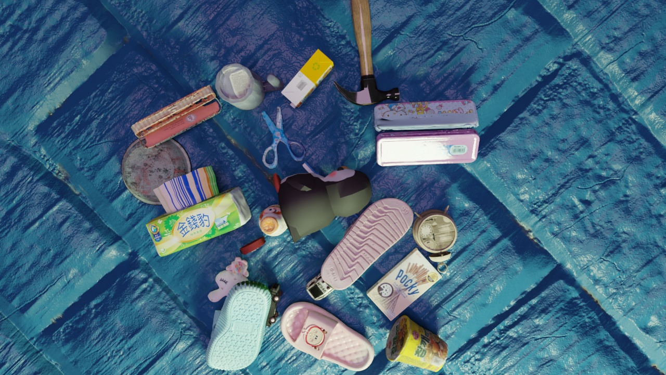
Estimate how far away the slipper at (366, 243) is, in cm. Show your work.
Edge pixels: (324, 281), (404, 201)
True size across the view ≈ 24.1 cm
Apparent size = √((404 − 324)² + (281 − 201)²) = 113 px
Focal length ≈ 480 px
Depth = focal length × true size ÷ apparent size = 480 × 24.1 ÷ 113 = 102.4 cm
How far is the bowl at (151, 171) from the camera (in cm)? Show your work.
Edge pixels: (121, 170), (191, 170)
True size across the view ≈ 15.2 cm
Apparent size = 191 − 121 = 70 px
Depth = focal length × true size ÷ apparent size = 480 × 15.2 ÷ 70 = 104.2 cm
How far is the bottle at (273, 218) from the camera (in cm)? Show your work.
Edge pixels: (266, 207), (277, 236)
True size across the view ≈ 6.3 cm
Apparent size = √((277 − 266)² + (236 − 207)²) = 31 px
Depth = focal length × true size ÷ apparent size = 480 × 6.3 ÷ 31 = 97.5 cm
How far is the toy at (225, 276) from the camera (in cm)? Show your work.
Edge pixels: (208, 298), (247, 263)
True size across the view ≈ 11.6 cm
Apparent size = √((247 − 208)² + (298 − 263)²) = 52 px
Depth = focal length × true size ÷ apparent size = 480 × 11.6 ÷ 52 = 107.1 cm
